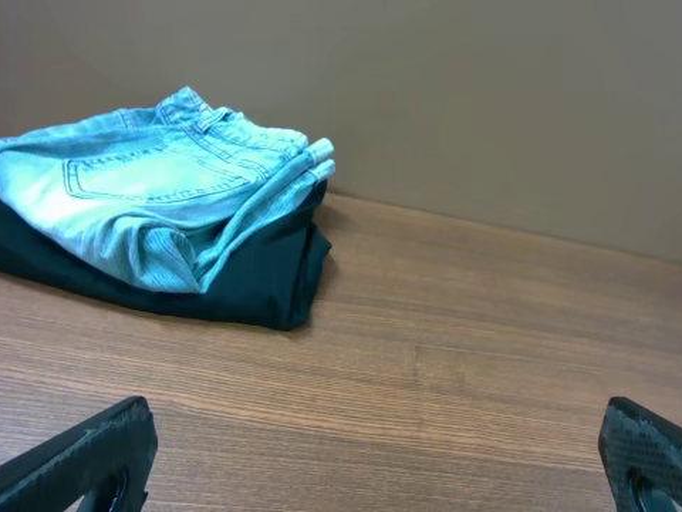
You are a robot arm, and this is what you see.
The real-world distance between the point at (522,87) and the point at (337,208) is approximately 26.5 centimetres.
The point at (103,342) is at a depth of 33.3 centimetres.
The distance from the camera to the point at (522,87) is 53.0 centimetres.
Seen from the camera, the point at (337,208) lies at a depth of 58.3 centimetres.
Relative to the camera, the point at (363,49) sits at a depth of 52.3 centimetres.
From the point at (286,181) to the point at (103,342) it is 22.1 centimetres.
